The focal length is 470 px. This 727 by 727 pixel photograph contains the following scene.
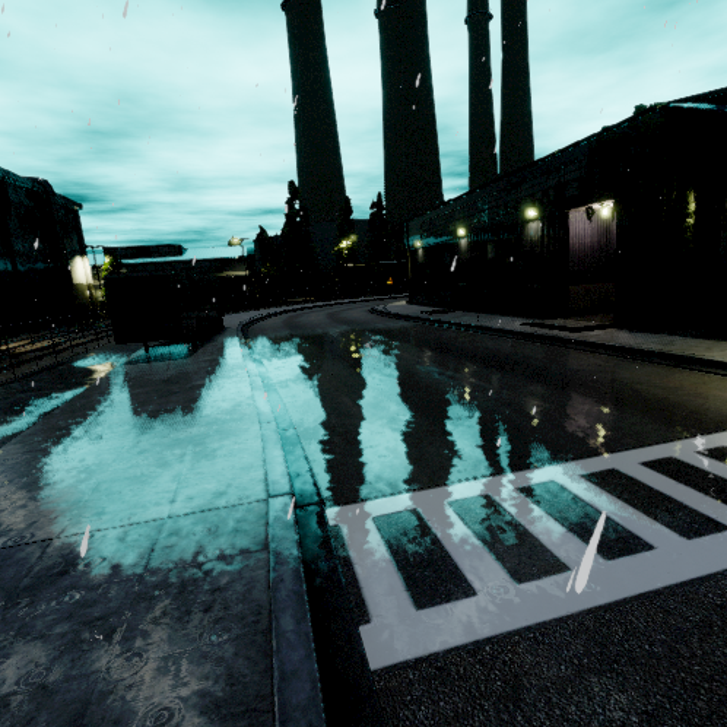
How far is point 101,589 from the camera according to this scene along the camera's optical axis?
473 cm

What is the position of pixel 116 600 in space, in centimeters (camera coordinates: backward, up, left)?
(-452, -226, 233)

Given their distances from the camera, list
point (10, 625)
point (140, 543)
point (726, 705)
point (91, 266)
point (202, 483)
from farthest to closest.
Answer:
point (91, 266) > point (202, 483) > point (140, 543) > point (10, 625) > point (726, 705)

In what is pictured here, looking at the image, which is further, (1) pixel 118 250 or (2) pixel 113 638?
(1) pixel 118 250

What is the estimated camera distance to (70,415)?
39.8 feet

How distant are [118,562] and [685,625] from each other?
5.55 meters

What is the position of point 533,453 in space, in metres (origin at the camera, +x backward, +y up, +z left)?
(-7.63, -1.52, -2.86)

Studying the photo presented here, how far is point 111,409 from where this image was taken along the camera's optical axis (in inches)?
488

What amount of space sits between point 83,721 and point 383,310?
38.3 meters

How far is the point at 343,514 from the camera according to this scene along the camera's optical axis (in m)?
6.25

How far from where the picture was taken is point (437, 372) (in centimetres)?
1458

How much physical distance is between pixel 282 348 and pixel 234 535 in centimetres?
1839

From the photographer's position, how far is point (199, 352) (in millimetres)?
22378

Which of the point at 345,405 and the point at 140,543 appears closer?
the point at 140,543

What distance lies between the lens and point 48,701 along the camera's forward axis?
11.3 ft

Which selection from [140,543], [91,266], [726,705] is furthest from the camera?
[91,266]

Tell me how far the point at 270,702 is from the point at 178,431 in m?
7.44

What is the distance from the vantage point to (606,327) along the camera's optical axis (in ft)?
62.2

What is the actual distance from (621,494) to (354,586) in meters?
3.81

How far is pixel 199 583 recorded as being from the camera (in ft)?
15.3

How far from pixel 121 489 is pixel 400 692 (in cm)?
536

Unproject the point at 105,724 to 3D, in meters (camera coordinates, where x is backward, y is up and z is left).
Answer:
(-3.20, -2.44, 1.73)

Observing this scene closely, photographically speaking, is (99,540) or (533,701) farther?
(99,540)
